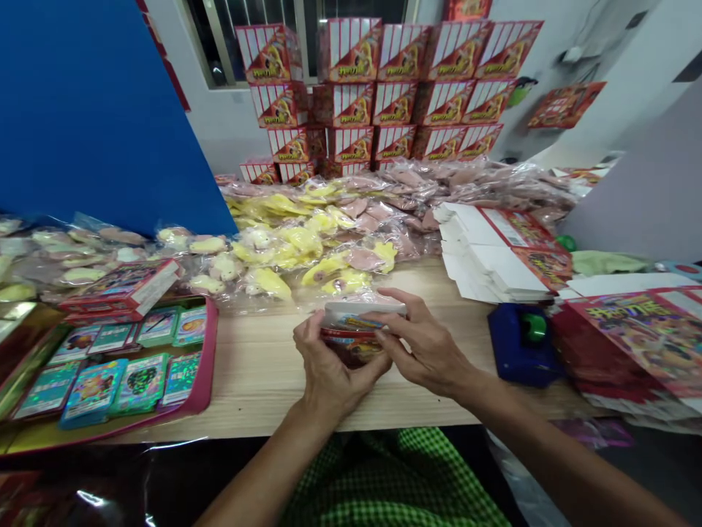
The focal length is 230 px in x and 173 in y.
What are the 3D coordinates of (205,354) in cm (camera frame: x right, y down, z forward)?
(-22.7, 18.9, 33.8)

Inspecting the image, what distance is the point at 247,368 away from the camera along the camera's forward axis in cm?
37.4

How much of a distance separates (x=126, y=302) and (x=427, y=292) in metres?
0.581

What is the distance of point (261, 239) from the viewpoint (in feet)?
1.647

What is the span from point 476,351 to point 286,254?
0.445 meters

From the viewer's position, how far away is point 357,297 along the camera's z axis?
0.486 m

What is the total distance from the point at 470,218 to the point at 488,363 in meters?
0.431

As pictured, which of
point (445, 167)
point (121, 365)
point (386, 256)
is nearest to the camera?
point (121, 365)

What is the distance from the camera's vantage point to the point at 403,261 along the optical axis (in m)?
0.623

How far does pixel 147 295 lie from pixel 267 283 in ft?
0.687

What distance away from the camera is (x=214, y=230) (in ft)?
1.882

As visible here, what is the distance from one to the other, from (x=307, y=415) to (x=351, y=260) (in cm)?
38.4

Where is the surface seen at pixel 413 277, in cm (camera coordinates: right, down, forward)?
(15.7, 4.8, 60.4)

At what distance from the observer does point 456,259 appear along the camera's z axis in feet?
1.708

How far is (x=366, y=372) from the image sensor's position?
10.31 inches

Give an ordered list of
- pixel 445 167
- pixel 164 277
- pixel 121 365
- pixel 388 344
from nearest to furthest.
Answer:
pixel 388 344, pixel 121 365, pixel 164 277, pixel 445 167

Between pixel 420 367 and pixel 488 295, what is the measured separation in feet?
0.991

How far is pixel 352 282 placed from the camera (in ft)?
1.696

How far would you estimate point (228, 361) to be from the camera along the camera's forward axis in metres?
0.379

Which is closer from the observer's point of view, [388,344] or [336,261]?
[388,344]

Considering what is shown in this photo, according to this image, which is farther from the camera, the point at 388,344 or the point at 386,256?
the point at 386,256

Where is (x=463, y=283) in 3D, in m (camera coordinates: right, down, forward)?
(0.220, 0.052, 0.475)

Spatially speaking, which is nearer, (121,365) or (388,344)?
(388,344)
